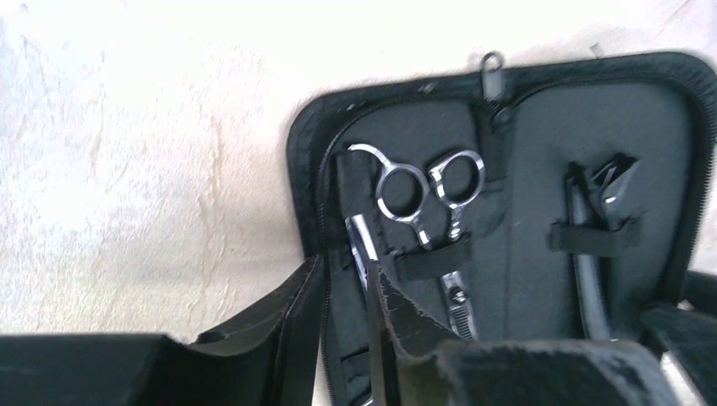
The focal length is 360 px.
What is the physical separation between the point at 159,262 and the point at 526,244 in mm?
174

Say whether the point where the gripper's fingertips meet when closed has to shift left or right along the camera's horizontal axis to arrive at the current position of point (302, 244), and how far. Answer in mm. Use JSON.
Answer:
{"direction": "left", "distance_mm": 20}

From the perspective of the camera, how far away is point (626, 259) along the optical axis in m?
0.185

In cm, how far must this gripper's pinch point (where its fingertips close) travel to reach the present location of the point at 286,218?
3.4

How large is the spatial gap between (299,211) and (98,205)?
0.247 feet

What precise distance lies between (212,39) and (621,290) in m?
0.228

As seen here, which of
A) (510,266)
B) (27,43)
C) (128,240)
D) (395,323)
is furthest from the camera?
(510,266)

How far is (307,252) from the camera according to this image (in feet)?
0.534

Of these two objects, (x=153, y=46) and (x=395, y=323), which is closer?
(x=395, y=323)

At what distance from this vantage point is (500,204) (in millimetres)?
179

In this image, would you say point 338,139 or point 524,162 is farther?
point 524,162

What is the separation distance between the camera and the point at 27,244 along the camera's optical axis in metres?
0.132

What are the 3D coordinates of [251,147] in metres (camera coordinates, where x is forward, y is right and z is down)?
(0.145, -0.045, -0.023)

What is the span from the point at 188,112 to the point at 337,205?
68 millimetres

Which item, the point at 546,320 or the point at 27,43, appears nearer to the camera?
the point at 27,43

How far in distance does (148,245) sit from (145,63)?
0.228 feet

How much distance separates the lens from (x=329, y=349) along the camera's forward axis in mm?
178

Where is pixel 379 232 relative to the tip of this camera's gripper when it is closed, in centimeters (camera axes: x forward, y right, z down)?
(1.8, 1.5, -1.2)

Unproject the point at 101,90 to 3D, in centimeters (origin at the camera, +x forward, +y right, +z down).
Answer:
(12.4, -9.1, -4.0)

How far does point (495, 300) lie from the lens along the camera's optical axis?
197mm

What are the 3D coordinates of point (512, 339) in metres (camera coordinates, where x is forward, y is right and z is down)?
(0.209, 0.086, 0.077)

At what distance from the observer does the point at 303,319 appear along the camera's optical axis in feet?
0.307

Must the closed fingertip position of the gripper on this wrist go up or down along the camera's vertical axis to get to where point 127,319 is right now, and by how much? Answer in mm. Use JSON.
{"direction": "down", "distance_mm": 24}

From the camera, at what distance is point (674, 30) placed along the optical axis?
7.56 inches

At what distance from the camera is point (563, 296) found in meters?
0.199

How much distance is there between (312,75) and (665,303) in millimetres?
212

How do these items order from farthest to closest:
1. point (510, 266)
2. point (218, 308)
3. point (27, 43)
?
1. point (510, 266)
2. point (218, 308)
3. point (27, 43)
